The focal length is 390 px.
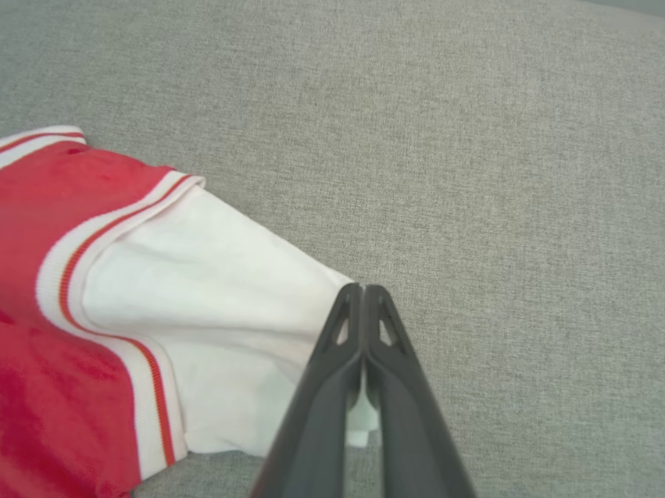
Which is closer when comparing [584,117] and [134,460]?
[134,460]

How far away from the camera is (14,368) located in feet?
0.47

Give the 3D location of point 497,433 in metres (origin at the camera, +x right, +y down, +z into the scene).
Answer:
(0.068, 0.076, 0.153)

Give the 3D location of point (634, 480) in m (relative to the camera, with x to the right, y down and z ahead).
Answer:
(0.127, 0.098, 0.150)

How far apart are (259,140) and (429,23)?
0.12m

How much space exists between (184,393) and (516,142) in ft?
0.63

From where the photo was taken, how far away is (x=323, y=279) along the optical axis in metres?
0.14

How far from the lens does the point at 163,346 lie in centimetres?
14.9

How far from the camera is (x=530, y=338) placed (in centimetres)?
16.4

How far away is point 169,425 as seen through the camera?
0.14 meters

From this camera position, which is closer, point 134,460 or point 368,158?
point 134,460

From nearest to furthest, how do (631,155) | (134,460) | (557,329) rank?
1. (134,460)
2. (557,329)
3. (631,155)

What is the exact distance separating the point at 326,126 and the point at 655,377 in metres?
0.19

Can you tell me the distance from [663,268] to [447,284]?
110 mm

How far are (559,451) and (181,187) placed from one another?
0.630ft

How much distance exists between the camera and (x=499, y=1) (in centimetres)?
22.7

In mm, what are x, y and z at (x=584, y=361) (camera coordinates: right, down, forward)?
(111, 49, 162)

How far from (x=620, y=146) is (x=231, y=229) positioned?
0.20m

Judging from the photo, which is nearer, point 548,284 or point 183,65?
point 548,284

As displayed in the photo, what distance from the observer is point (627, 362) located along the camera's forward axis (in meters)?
0.16

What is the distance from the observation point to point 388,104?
0.20 m

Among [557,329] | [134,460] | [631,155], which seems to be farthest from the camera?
[631,155]

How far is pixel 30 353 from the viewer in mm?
147
